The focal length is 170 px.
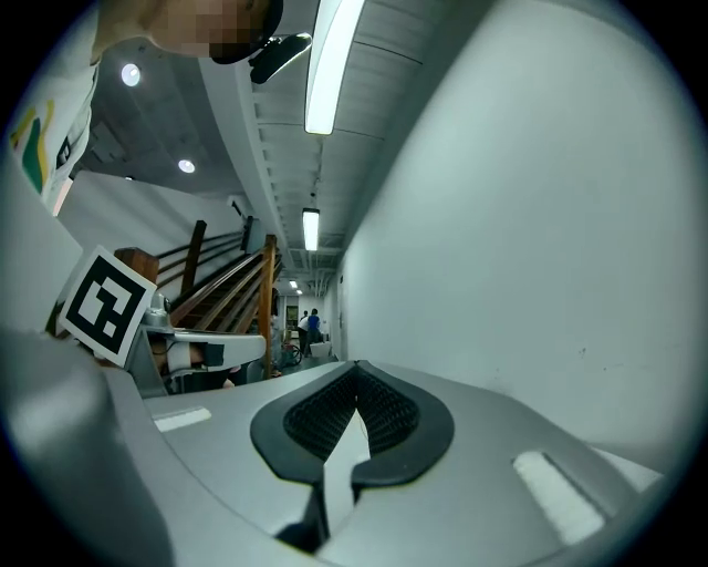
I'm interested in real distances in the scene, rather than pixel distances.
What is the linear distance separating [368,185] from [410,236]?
115.9cm

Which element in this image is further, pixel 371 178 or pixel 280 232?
pixel 280 232

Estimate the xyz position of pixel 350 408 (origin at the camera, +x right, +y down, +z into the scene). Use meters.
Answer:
(-0.004, 0.087, 0.096)

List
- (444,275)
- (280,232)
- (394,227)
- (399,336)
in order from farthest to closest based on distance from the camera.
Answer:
(280,232)
(394,227)
(399,336)
(444,275)

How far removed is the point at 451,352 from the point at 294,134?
193.7 cm

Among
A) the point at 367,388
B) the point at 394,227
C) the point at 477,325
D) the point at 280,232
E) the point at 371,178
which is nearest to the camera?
the point at 367,388

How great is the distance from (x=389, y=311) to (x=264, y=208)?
1982 mm

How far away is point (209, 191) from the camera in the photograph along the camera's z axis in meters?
2.741

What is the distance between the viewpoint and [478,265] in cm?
47.5

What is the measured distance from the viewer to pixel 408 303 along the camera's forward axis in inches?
35.86

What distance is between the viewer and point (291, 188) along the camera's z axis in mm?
1897

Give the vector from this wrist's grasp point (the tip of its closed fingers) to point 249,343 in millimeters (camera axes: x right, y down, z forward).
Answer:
(-87, 4, 21)

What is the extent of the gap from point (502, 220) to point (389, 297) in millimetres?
858

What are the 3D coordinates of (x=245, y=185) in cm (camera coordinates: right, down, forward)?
(-118.3, -99.7, 144.8)

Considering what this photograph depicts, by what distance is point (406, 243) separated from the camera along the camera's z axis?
954 millimetres

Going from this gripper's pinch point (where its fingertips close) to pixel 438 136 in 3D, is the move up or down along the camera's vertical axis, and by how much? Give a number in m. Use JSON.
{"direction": "up", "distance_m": 0.732}

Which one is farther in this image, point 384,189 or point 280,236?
point 280,236

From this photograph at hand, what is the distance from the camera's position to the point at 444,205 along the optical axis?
24.74 inches

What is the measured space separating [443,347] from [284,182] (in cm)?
222.0

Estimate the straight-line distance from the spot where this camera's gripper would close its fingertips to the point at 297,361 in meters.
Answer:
4.145

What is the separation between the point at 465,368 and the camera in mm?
486

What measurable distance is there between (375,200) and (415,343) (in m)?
1.286

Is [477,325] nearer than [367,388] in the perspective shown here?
No

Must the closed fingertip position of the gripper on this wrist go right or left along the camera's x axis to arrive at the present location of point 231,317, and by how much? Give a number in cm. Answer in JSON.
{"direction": "left", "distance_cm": 111.2}

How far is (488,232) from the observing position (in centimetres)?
43.2

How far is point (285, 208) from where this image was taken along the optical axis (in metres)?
2.298

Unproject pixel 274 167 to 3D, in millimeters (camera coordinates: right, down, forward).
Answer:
(-893, -1225, 1531)
